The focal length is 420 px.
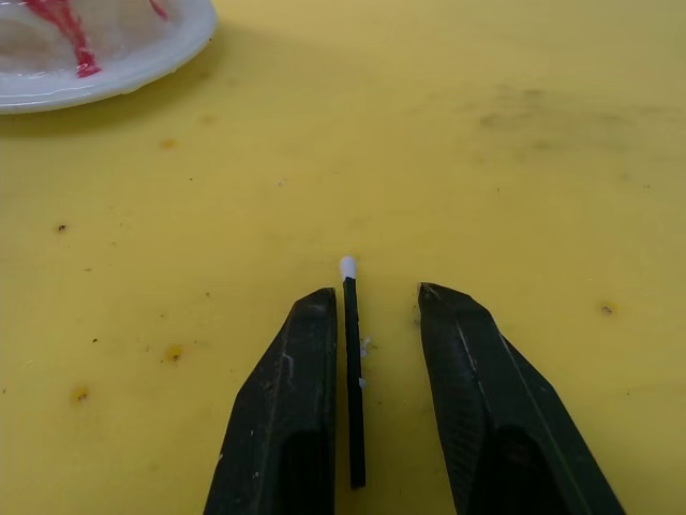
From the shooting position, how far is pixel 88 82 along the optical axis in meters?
0.14

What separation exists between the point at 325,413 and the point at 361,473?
2.3 centimetres

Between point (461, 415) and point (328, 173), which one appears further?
point (328, 173)

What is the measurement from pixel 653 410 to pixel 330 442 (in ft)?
0.23

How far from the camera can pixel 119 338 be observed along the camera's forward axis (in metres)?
0.10

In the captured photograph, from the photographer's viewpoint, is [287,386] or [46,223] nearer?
[287,386]

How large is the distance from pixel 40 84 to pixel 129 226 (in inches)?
2.78

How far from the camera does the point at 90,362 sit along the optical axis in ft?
0.30

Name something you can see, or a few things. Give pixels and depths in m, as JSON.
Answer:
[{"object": "match", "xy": [353, 370], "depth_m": 0.092}]

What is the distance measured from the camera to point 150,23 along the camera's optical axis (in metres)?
0.16

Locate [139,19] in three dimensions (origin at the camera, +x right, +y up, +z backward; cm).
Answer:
(-7.5, 8.7, -15.2)

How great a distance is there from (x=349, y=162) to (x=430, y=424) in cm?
8.5

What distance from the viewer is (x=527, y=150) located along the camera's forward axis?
14.3cm

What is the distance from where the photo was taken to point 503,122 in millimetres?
153

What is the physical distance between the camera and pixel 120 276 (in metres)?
0.11

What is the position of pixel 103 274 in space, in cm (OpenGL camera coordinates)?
(-6.2, -0.5, -10.7)

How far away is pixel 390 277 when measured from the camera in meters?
0.11

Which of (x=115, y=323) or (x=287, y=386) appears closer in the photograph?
(x=287, y=386)
